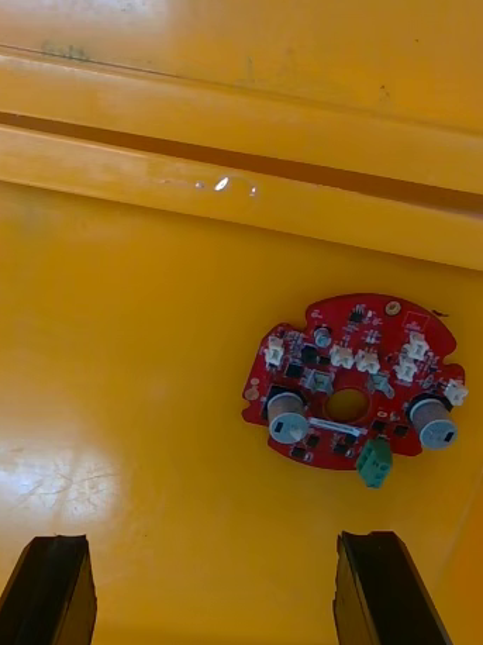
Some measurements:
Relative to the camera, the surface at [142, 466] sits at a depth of 0.260 meters.
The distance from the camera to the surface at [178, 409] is 0.250 meters.
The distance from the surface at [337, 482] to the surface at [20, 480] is 0.149 meters.
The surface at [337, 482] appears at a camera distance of 0.271 meters.
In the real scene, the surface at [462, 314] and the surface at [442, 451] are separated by 0.069 meters, point to point.
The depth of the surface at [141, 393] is 0.246 meters.
